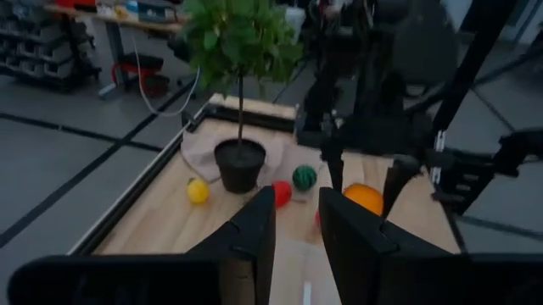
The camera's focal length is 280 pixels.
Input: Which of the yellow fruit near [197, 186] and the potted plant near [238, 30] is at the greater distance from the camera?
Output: the yellow fruit
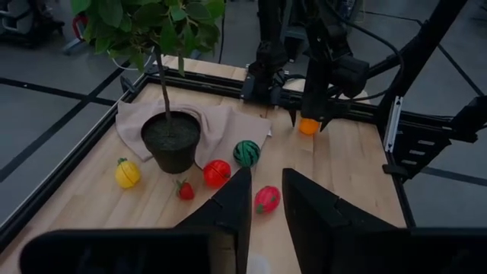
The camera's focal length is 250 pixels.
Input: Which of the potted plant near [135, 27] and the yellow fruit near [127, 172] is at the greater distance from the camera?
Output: the yellow fruit
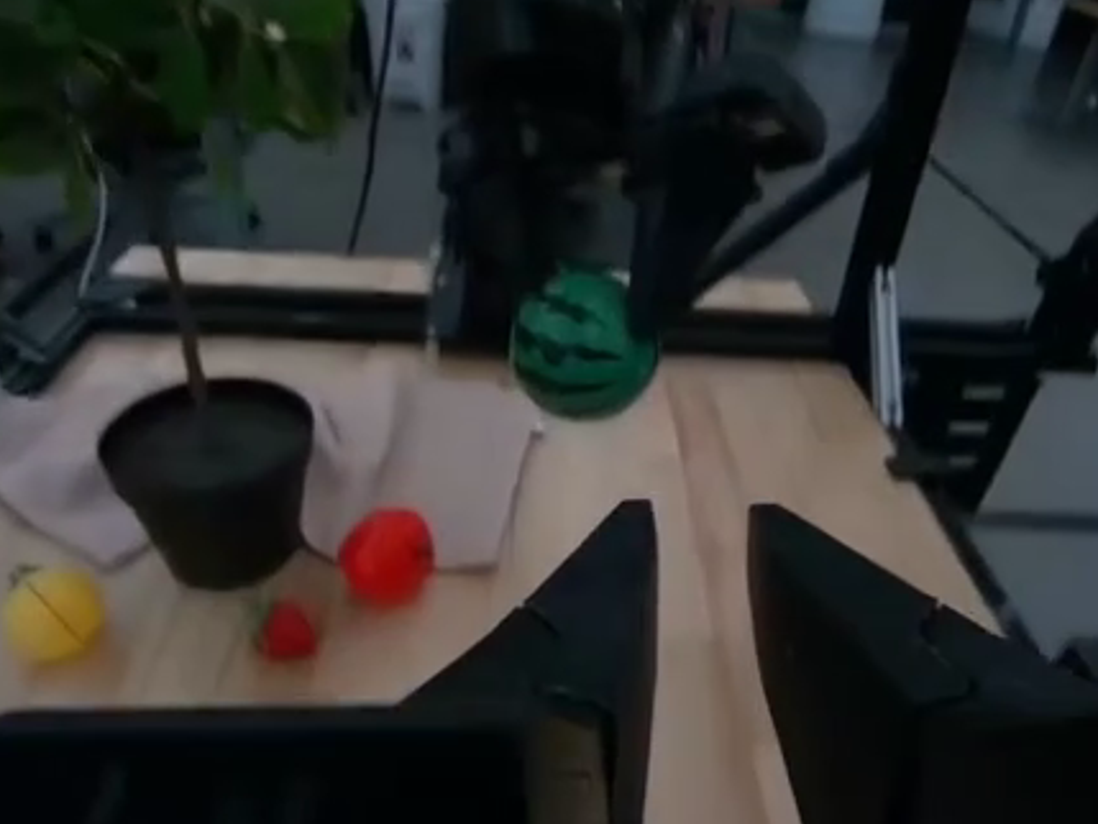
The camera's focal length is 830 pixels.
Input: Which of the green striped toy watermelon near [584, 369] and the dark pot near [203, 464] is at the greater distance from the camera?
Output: the dark pot
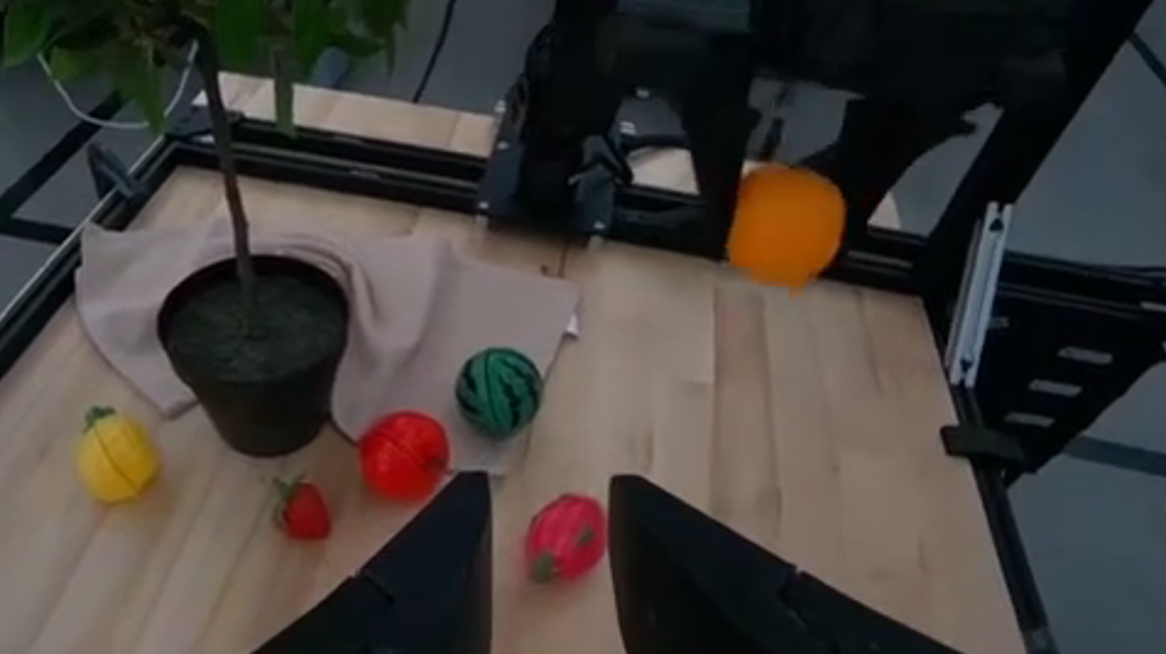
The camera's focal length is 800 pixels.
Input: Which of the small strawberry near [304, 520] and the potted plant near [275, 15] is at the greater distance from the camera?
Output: the small strawberry
